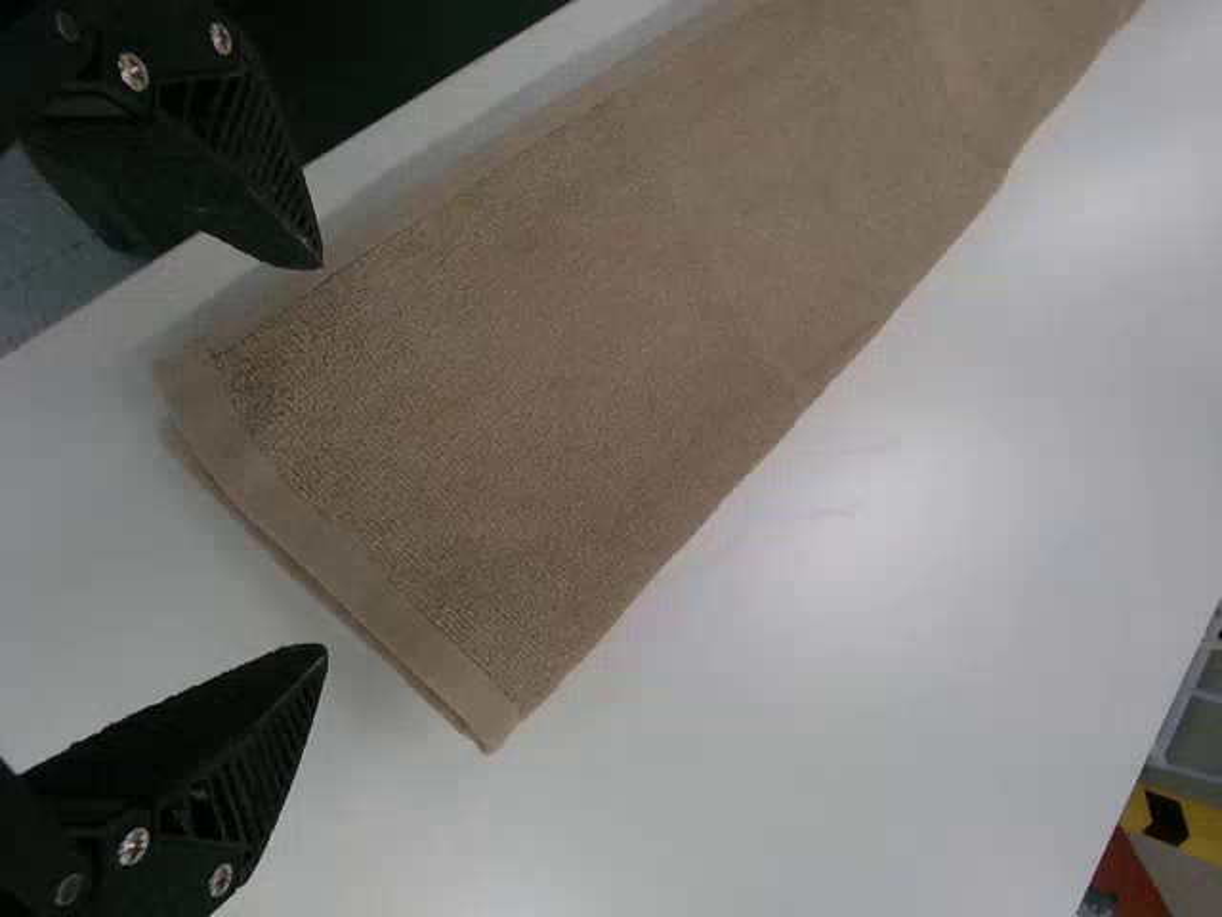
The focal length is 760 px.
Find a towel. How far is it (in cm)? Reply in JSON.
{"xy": [613, 342], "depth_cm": 30.5}
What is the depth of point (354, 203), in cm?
26.0
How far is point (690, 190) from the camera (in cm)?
32.5
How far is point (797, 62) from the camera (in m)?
0.360
